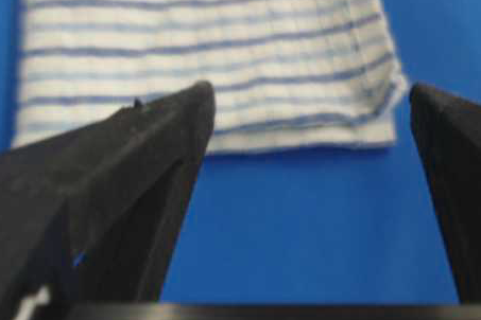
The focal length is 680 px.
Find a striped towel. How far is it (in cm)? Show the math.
Position in the image: (144, 4)
Endpoints: (23, 33), (385, 18)
Size in the image = sqrt((385 - 23)^2 + (33 - 18)^2) = 362 px
Actual size ≈ 18.2 cm
Depth = focal length * actual size / size in the image = 680 * 18.2 / 362 = 34.2 cm
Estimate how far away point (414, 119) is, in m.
0.16
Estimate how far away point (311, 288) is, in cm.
30.3
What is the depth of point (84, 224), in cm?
9.3
